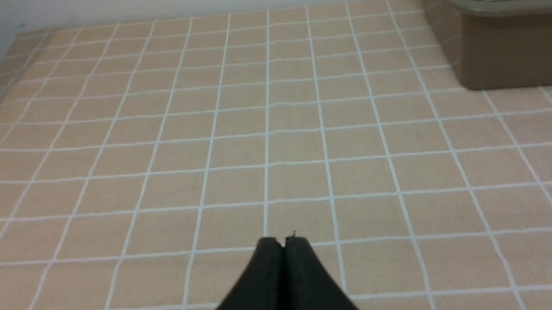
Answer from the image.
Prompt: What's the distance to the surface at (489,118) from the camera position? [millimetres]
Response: Roughly 363 mm.

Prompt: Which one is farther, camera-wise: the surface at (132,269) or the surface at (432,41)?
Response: The surface at (432,41).

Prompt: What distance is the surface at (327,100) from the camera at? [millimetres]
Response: Roughly 402 mm.

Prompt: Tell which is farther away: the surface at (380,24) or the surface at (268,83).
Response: The surface at (380,24).

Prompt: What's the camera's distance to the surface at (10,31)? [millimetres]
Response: Roughly 571 mm.

